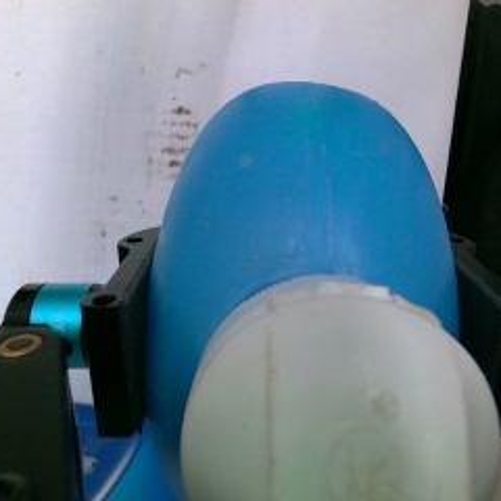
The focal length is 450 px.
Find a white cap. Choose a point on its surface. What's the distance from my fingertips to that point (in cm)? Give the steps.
Where the fingertips would meet: pixel (289, 280), depth ≈ 11.4 cm
White cap: pixel (341, 410), depth ≈ 5.2 cm
Ahead = object depth − fingertip depth = 5.2 − 11.4 = -6.2 cm
Right of the fingertips ≈ 0.1 cm
Down from the fingertips ≈ 1.1 cm
Straight-line distance = √(ahead² + right² + down²) = √((-6.2)² + 0.1² + 1.1²) = 6.3 cm
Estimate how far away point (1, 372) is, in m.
0.065
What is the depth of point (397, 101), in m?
0.400
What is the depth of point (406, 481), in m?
0.048
